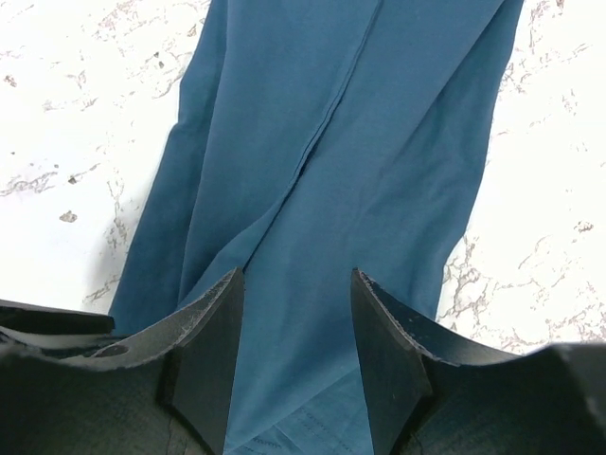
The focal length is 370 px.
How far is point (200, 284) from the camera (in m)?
0.221
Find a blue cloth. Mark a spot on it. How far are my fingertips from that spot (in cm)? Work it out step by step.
Where the fingertips would meet: at (296, 280), depth ≈ 14.9 cm
Blue cloth: at (325, 154), depth ≈ 23.2 cm
Forward = object depth - fingertip depth = 23.2 - 14.9 = 8.3 cm
Right of the fingertips ≈ 1.7 cm
Down from the fingertips ≈ -6.7 cm
Total distance = √(forward² + right² + down²) = √(8.3² + 1.7² + (-6.7)²) = 10.8 cm
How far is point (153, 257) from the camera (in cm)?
23.2
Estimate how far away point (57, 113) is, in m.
0.248
